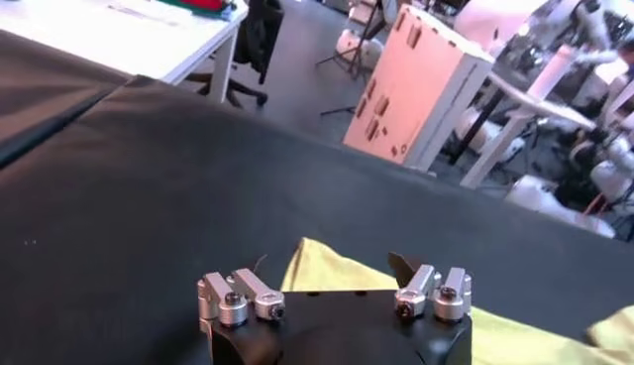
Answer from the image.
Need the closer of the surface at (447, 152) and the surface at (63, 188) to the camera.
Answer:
The surface at (63, 188) sits closer.
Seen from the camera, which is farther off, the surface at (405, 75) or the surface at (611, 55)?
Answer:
I'd go with the surface at (611, 55).
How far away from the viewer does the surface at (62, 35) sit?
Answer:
Depth: 0.44 m.
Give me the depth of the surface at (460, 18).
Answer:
Depth: 2.51 m.
